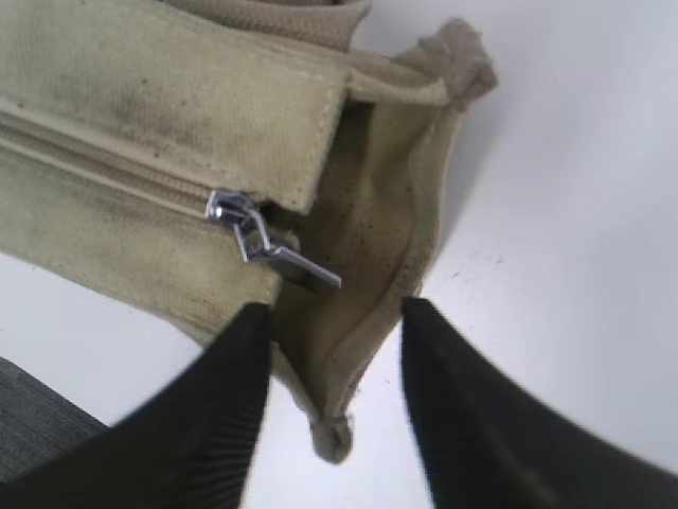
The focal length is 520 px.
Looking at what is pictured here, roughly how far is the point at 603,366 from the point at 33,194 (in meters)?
0.271

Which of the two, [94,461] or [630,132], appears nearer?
[94,461]

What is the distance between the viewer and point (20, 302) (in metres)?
0.403

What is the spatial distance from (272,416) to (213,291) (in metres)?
0.220

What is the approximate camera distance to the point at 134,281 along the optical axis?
16.1cm

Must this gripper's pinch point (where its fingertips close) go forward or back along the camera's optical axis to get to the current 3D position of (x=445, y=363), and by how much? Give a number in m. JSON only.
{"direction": "back", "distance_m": 0.032}

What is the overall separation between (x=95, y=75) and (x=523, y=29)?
20.8 cm

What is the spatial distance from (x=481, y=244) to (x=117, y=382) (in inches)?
11.18

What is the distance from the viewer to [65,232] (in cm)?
16.4

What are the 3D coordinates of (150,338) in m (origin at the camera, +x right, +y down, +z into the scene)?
(-0.137, 0.074, 0.375)

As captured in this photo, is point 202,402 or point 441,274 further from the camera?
point 441,274

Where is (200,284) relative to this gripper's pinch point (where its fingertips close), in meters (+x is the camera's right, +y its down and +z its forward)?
(-0.041, -0.011, 0.036)

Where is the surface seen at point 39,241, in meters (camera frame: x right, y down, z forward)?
(-0.096, 0.002, 0.166)

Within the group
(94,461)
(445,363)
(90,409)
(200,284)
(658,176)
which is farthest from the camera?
(90,409)

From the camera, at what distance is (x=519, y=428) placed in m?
0.071

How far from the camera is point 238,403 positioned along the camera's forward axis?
0.091 meters

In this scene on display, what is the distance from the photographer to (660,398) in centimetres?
26.8

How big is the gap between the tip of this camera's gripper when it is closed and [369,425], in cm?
22.3

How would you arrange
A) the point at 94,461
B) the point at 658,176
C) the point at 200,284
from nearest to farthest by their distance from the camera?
the point at 94,461 < the point at 200,284 < the point at 658,176

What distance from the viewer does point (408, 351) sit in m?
0.112

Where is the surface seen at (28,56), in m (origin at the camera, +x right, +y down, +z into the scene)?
(-0.091, -0.052, 0.152)

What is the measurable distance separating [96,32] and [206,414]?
4.83 inches

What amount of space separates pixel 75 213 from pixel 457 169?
19.1 centimetres

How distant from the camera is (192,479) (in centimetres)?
6.3

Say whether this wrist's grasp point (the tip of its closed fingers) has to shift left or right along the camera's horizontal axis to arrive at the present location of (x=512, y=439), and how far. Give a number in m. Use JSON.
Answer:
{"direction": "right", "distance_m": 0.023}

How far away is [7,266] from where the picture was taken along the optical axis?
402 millimetres

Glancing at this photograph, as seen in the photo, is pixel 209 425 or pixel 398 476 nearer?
pixel 209 425
